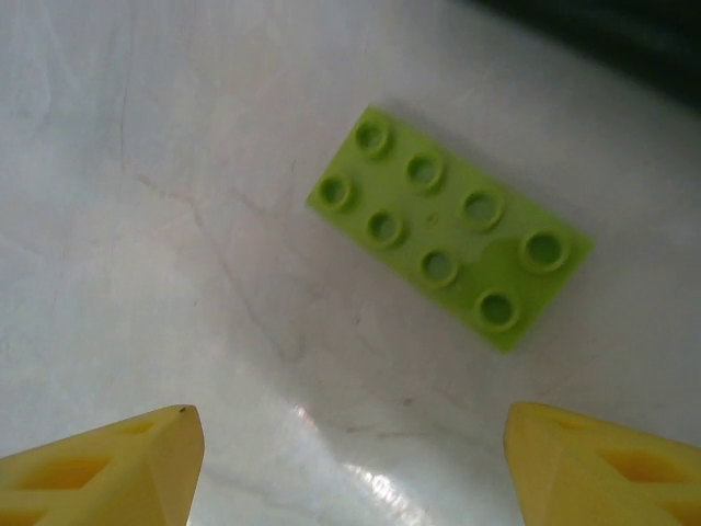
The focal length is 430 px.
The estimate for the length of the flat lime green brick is 6.1 cm.
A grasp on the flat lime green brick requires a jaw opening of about 3.0 cm.
